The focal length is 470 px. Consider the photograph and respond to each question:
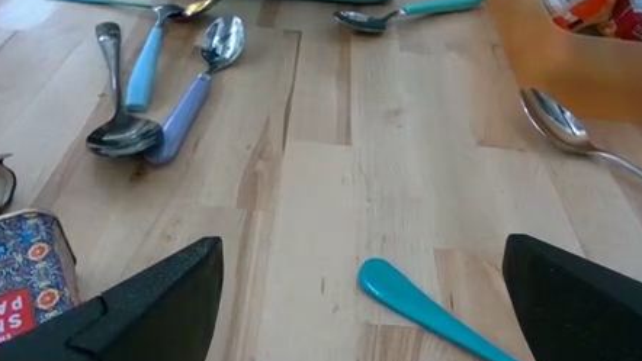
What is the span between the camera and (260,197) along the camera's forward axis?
0.274m

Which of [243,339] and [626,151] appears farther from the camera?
[626,151]

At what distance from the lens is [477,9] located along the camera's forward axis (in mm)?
493

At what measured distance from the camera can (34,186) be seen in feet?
0.871

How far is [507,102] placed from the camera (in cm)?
37.1

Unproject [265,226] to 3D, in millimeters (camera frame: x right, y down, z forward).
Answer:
(-31, 25, 259)

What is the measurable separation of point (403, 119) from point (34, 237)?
9.53 inches

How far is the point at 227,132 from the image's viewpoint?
31.4cm

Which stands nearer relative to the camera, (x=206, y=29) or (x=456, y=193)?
(x=456, y=193)

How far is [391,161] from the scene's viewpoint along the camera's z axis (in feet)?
1.011

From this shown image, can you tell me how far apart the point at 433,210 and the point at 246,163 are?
0.118 meters

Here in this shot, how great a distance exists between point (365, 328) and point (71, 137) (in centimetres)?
21.7

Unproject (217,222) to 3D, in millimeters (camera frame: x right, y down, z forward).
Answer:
(-57, 23, 258)

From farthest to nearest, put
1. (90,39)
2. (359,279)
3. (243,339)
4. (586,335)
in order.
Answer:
(90,39) > (359,279) > (243,339) > (586,335)

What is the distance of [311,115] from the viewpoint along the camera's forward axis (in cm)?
33.6

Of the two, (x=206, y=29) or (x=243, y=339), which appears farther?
(x=206, y=29)

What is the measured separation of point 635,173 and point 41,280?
351mm

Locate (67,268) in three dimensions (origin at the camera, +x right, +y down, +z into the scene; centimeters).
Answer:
(-10.1, 3.5, 18.7)

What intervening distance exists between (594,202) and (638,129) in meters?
0.112

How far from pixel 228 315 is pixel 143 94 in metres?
0.178

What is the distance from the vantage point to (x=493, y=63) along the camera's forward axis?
414 mm

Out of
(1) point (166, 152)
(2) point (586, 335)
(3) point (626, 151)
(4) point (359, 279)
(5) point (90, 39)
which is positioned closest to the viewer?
(2) point (586, 335)

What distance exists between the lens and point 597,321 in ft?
0.249
